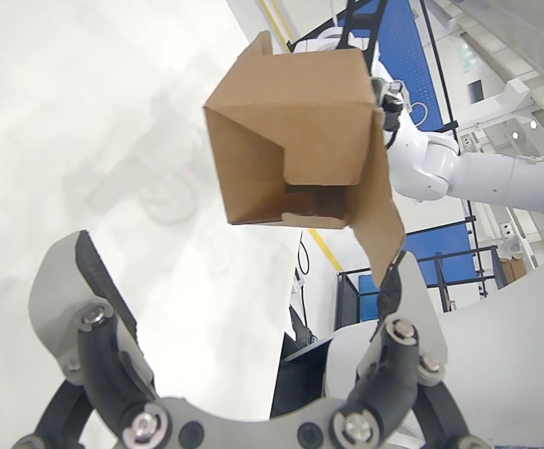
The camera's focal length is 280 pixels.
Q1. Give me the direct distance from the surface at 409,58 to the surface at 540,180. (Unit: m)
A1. 2.698 meters

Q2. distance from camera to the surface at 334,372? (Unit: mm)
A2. 568 millimeters

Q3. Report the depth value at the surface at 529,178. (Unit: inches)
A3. 18.0 inches

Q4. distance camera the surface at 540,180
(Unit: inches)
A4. 17.8 inches

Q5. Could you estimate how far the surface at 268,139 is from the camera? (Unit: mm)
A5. 147 millimeters

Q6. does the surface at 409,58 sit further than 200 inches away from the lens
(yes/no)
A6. no

